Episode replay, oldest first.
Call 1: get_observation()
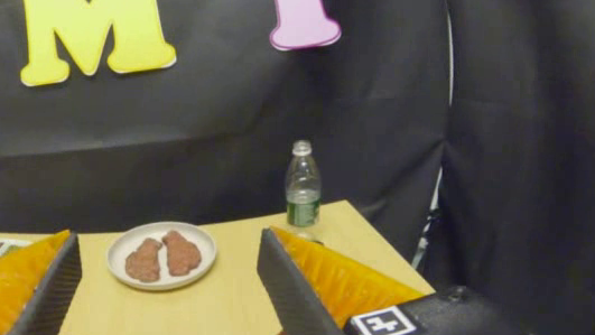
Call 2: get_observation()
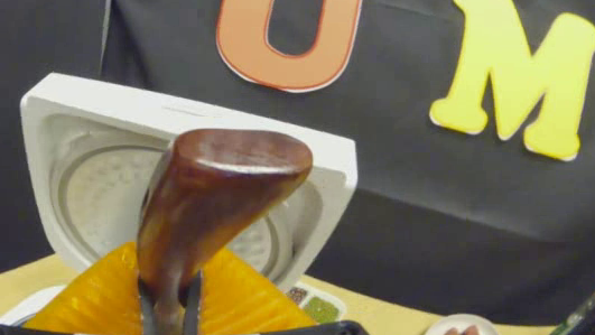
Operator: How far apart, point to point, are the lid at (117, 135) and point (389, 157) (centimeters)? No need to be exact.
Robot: About 58 centimeters
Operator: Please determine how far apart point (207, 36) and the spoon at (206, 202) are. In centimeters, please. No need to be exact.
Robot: About 65 centimeters
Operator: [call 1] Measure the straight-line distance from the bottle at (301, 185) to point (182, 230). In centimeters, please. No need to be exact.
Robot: About 27 centimeters
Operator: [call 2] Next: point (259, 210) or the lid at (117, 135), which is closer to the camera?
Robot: Point (259, 210)
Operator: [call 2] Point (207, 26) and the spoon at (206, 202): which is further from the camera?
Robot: Point (207, 26)
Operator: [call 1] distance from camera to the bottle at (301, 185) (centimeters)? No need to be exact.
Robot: About 62 centimeters
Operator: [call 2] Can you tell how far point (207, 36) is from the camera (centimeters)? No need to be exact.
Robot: About 64 centimeters
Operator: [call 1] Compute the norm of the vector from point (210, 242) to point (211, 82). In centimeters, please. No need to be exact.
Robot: About 39 centimeters
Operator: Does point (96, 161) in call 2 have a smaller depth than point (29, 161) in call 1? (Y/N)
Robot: Y
